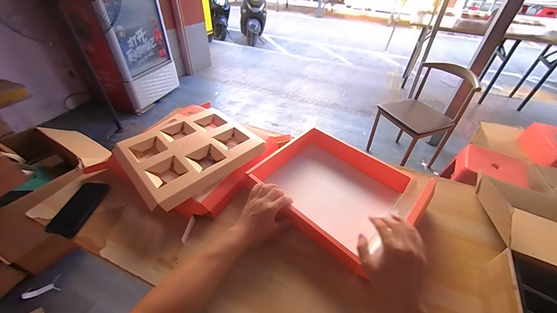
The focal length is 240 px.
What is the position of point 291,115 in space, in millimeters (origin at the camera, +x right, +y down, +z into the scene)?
(141, -427, 2516)

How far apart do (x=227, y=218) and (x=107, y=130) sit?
6.451 feet

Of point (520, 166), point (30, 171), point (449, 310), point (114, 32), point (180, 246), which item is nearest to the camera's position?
point (449, 310)

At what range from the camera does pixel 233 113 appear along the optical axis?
2.48 meters

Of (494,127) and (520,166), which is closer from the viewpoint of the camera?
(520,166)

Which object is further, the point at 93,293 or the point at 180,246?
the point at 93,293

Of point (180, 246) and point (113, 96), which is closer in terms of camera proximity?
point (180, 246)

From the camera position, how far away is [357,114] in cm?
259.3

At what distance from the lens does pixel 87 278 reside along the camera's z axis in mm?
1207

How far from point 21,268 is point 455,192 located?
1828mm

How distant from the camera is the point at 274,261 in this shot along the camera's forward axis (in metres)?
0.54

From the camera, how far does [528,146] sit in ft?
5.21

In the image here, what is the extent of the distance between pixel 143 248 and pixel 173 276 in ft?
0.58

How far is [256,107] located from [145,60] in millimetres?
1152

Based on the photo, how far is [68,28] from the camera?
159.1cm

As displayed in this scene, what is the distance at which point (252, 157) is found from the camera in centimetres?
71.8

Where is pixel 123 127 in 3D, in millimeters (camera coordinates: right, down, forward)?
(-1390, -261, 2138)

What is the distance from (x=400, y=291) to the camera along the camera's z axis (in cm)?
40.5

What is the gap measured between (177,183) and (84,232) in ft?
0.80

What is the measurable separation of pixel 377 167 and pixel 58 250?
156.2cm

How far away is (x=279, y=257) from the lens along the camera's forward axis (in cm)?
54.3

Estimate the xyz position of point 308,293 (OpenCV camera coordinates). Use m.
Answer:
(0.063, 0.283, 0.494)

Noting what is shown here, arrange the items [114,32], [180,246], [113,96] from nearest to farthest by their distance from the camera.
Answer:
[180,246] < [114,32] < [113,96]
